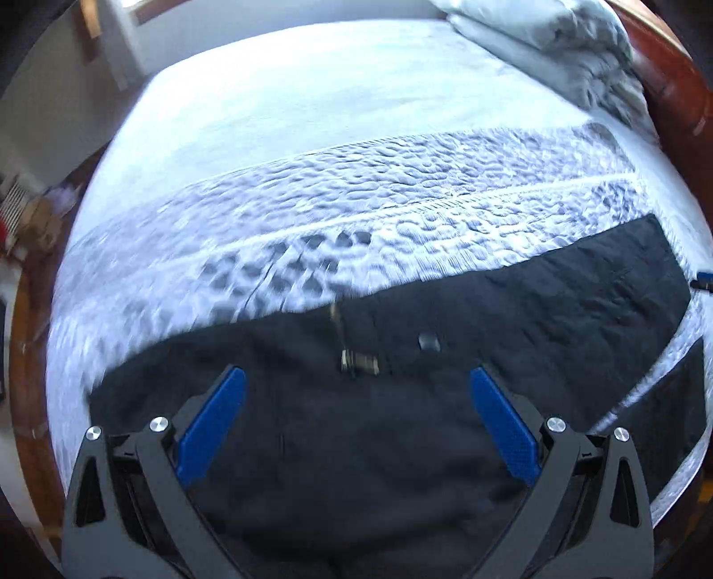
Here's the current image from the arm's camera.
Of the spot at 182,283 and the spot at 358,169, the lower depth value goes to the spot at 182,283.
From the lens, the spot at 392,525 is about 13.7 cm away.
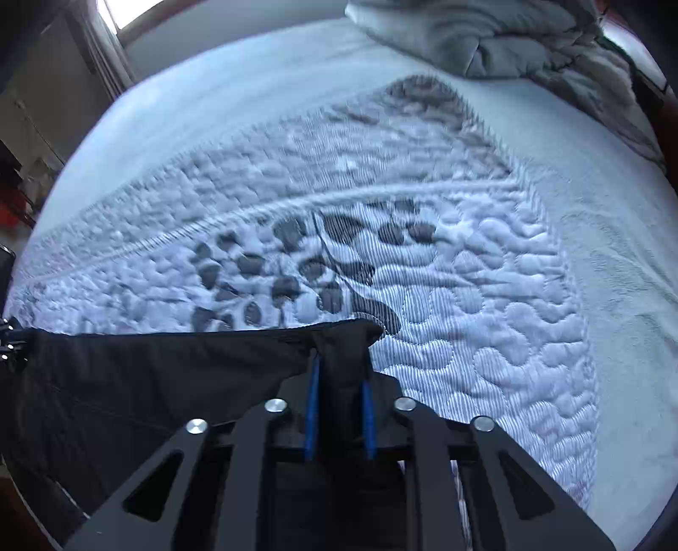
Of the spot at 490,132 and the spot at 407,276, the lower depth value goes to the spot at 407,276.
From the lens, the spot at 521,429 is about 10.3 cm away.
